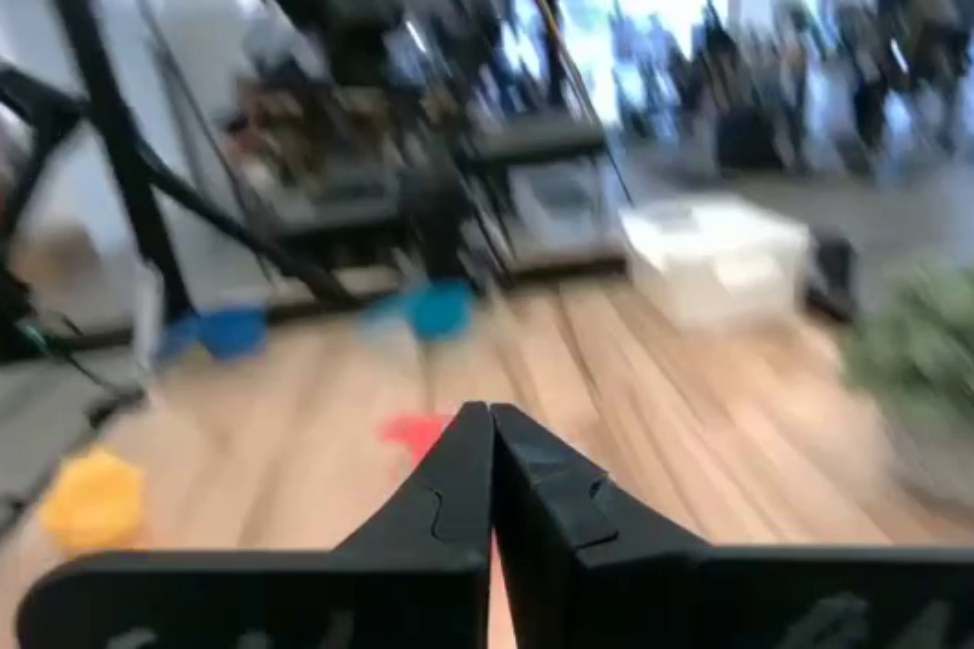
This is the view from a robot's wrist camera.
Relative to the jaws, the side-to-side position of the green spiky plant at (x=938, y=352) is 25 cm to the right.
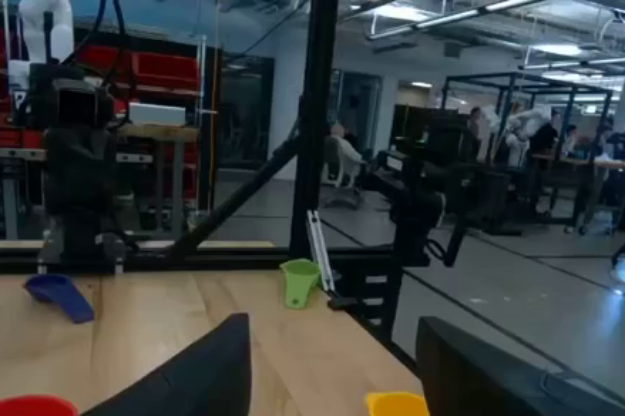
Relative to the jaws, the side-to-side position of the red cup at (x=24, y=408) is 21 cm to the left.
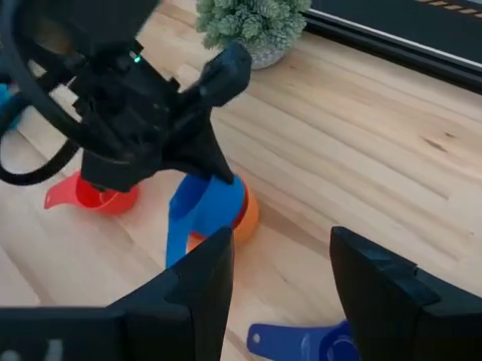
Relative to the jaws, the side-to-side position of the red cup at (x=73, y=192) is 25 cm to the left.
